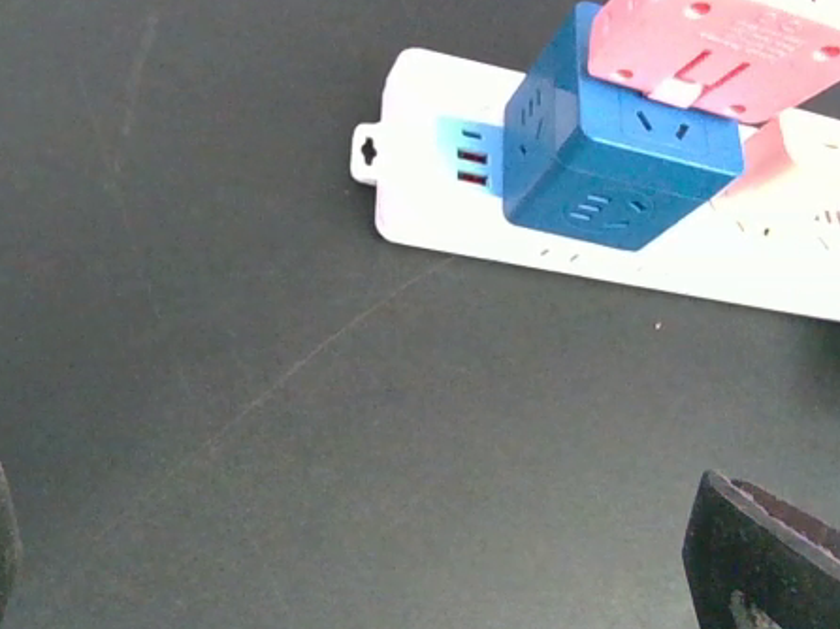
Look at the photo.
The plug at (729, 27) is the goal: which vertical direction on screen gets the blue outlet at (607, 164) there? Answer: up
Hey, can you tell whether the gripper is left or right of the plug in this picture? Answer: left
which way from the gripper is the blue outlet in the image, left or right? Answer: right
